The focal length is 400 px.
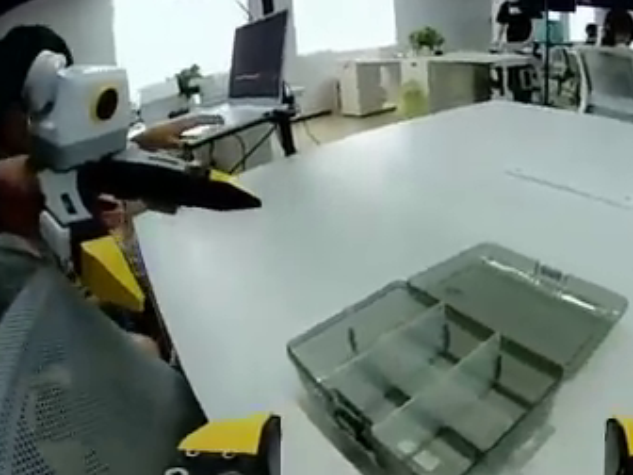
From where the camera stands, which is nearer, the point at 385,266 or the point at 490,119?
the point at 385,266

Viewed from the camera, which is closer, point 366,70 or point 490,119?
point 490,119

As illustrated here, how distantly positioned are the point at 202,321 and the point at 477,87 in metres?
4.772

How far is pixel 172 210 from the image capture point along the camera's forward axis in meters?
0.317

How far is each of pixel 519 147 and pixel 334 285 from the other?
22.01 inches

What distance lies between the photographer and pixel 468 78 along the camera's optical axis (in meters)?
4.214

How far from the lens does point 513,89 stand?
3.955m

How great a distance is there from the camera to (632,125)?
32.30 inches

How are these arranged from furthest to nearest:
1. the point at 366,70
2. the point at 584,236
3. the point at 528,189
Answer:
1. the point at 366,70
2. the point at 528,189
3. the point at 584,236

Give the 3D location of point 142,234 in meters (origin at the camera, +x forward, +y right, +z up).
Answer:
(0.698, -0.331, 0.006)

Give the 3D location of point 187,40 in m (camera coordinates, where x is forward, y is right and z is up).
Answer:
(4.187, -1.674, 2.274)

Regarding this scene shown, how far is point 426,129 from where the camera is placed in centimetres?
98.3

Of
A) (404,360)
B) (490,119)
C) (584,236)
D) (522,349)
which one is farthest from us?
(490,119)

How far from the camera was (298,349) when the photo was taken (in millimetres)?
293

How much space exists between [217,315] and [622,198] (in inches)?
23.06

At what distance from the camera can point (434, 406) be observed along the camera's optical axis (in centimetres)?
23.0

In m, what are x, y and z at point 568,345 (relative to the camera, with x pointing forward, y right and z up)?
(0.245, 0.183, -0.083)

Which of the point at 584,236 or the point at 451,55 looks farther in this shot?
the point at 451,55

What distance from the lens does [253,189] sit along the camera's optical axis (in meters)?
0.784

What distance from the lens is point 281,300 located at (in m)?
0.427

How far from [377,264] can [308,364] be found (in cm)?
18.2

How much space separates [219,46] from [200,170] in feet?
15.623

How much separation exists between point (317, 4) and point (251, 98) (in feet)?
15.161
